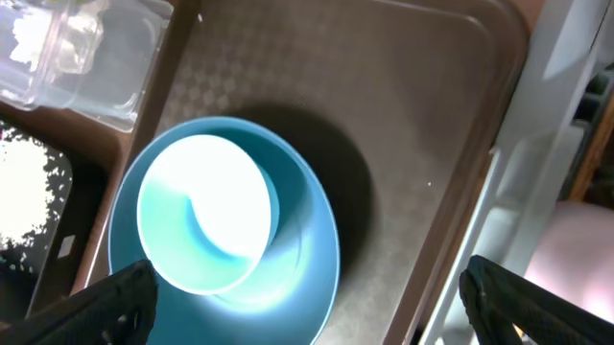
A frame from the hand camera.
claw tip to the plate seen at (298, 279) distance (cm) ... 17.2
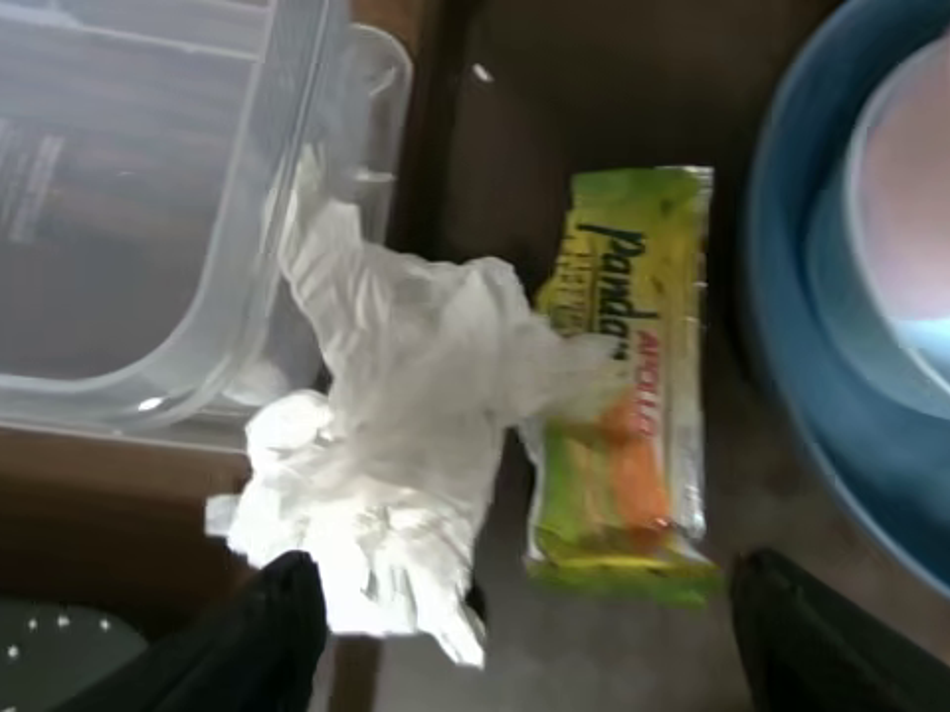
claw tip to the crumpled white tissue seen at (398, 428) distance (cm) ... 7.8
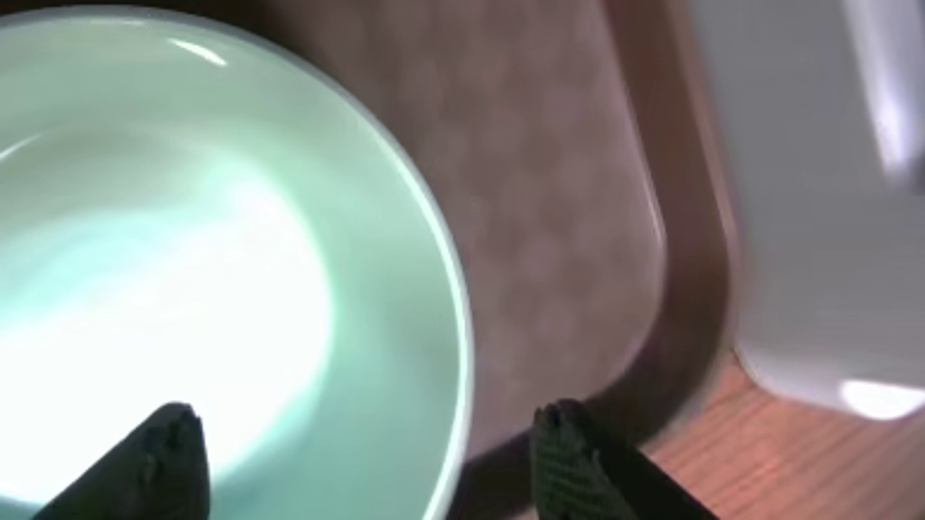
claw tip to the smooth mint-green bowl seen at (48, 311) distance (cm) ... 8.2
